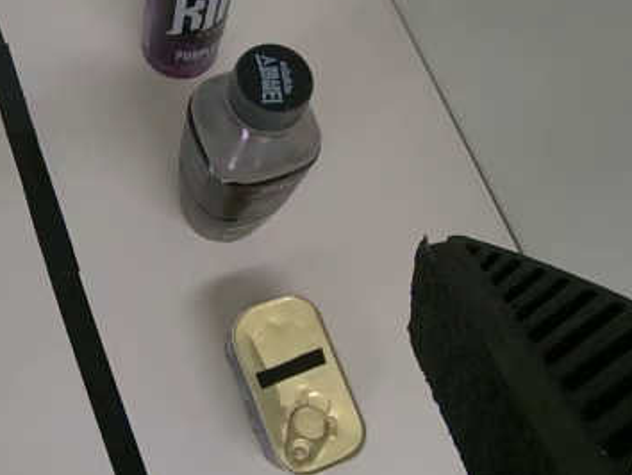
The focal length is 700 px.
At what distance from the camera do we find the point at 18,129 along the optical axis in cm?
45.9

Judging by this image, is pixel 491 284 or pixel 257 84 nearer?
pixel 491 284

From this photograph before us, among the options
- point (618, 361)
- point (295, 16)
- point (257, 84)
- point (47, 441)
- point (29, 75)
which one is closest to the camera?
point (618, 361)

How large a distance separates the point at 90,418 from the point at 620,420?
0.390m

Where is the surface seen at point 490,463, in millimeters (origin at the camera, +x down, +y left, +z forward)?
(27, -21, 89)

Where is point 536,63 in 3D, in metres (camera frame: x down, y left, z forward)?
(-0.112, -0.139, 0.465)

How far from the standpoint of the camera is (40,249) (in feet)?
1.439

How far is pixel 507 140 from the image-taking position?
1.679 feet

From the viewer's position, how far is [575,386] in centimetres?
8.5

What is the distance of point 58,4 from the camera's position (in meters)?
0.497

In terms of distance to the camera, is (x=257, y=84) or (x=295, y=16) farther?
(x=295, y=16)

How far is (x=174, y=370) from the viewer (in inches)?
17.31

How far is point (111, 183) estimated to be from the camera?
466 millimetres

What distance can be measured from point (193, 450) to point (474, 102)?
31.5cm

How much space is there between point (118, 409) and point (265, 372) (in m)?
0.096

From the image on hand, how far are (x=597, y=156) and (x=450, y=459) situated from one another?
21.2 centimetres

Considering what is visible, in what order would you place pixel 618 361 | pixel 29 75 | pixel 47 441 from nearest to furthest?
1. pixel 618 361
2. pixel 47 441
3. pixel 29 75

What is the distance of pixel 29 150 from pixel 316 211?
0.669 ft

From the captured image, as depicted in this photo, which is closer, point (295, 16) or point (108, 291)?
point (108, 291)

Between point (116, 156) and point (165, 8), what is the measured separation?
0.354 feet

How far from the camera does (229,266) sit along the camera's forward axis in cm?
47.1

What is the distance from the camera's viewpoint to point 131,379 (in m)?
0.431

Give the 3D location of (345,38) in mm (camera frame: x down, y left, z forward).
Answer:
(-157, -22, 555)
